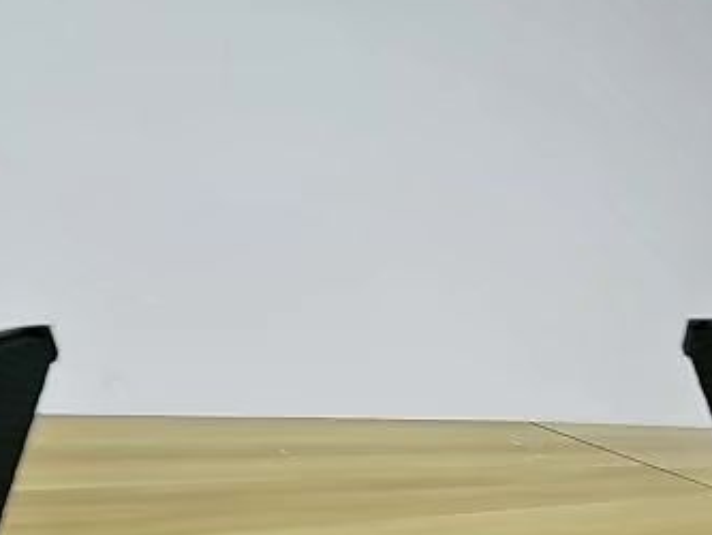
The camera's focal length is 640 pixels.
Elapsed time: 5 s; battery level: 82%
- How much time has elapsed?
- 5 s
- What is the distance between the spot at pixel (x=9, y=422) and the plain white wall located at (x=259, y=43), measured point to point? [centimetres]
- 78.6 cm
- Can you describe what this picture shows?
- A light wood-grain surface with a thin dark line on it sits in front of a plain pale grey-white wall, with a black gripper finger at each side edge.
- Tell me if the plain white wall located at (x=259, y=43) is nearer to the camera than 40 cm. (yes/no)
- no
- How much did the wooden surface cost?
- I can't tell its price from a photo.
- How far is the spot at pixel (x=336, y=200) from where the picture was taken? [centimetres]
- 86.8 cm
- At what distance from the camera does the spot at pixel (x=152, y=307) appear? [centimetres]
- 76.7 cm
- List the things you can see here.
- A wood-grain surface, a pale wall and two black gripper fingers.
